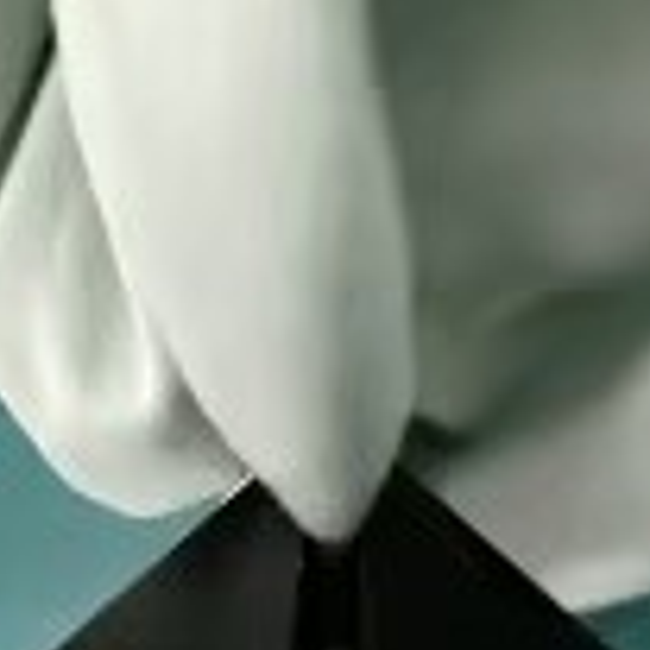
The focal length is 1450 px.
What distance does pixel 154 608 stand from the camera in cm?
12.2

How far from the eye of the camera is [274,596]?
4.91 inches

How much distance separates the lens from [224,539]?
13.7 cm

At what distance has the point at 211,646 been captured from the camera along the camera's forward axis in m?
0.115

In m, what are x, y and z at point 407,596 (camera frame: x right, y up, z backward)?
(0.007, -0.023, -0.126)

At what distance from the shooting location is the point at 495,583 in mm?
129

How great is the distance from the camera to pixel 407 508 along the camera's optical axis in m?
0.147

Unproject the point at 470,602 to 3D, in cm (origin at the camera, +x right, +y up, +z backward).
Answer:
(1.2, -2.3, -12.4)

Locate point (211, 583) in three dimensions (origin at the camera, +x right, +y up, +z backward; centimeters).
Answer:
(-1.0, -2.3, -12.7)

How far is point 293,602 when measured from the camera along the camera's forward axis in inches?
4.94

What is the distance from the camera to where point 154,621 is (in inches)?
4.70

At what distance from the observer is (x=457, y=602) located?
0.407ft
